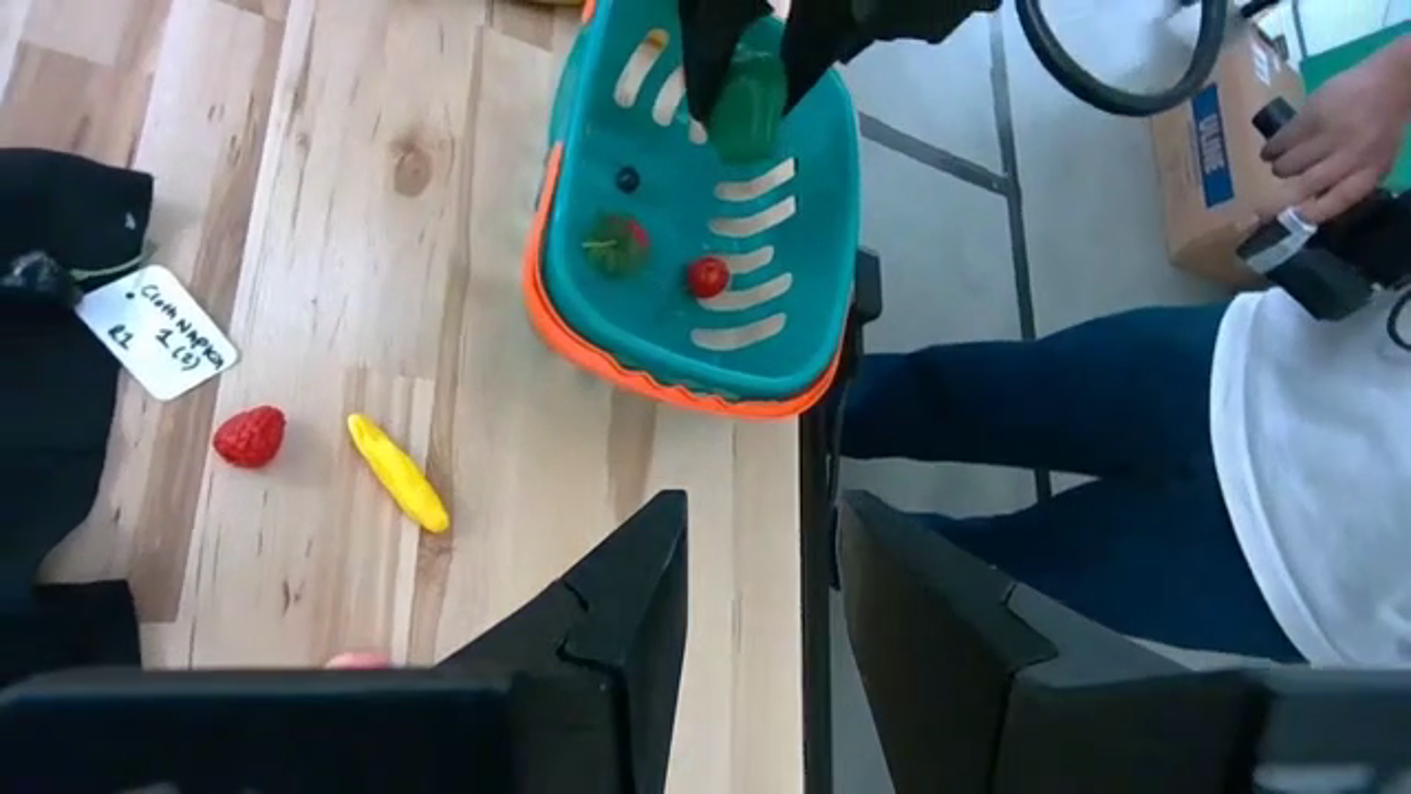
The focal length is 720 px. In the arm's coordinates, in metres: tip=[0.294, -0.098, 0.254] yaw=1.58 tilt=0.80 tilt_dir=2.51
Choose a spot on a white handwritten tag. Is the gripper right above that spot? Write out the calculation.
White handwritten tag: pixel (164, 331)
Going straight down, the gripper lands at: (431, 573)
Gap right in the picture ≈ -0.117 m
Gap up in the picture ≈ 0.097 m
Picture right, in the arm's axes = (cos(yaw), sin(yaw)) = (cos(1.58), sin(1.58)) = (-0.009, 1.000)
Picture up, in the arm's axes = (-sin(yaw), cos(yaw)) = (-1.000, -0.009)
Move = gap right · picture right + gap up · picture up = -0.117 · (-0.009, 1.000) + 0.097 · (-1.000, -0.009) = (-0.096, -0.118) m
New position = tip + move = (0.294, -0.098) + (-0.096, -0.118) = (0.198, -0.216) m
Distance to move = √((-0.096)² + (-0.118)²) = 0.152 m
Lined up (within 0.02 m)? 0.152 ≥ 0.02, so no
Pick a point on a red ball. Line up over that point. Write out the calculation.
Red ball: pixel (706, 279)
Going straight down, the gripper lands at: (431, 573)
Gap right in the picture ≈ 0.139 m
Gap up in the picture ≈ 0.173 m
Picture right, in the arm's axes = (cos(yaw), sin(yaw)) = (cos(1.58), sin(1.58)) = (-0.009, 1.000)
Picture up, in the arm's axes = (-sin(yaw), cos(yaw)) = (-1.000, -0.009)
Move = gap right · picture right + gap up · picture up = 0.139 · (-0.009, 1.000) + 0.173 · (-1.000, -0.009) = (-0.174, 0.137) m
New position = tip + move = (0.294, -0.098) + (-0.174, 0.137) = (0.120, 0.039) m
Distance to move = √((-0.174)² + 0.137²) = 0.221 m
Lined up already (within 0.02 m)? 0.221 ≥ 0.02, so no
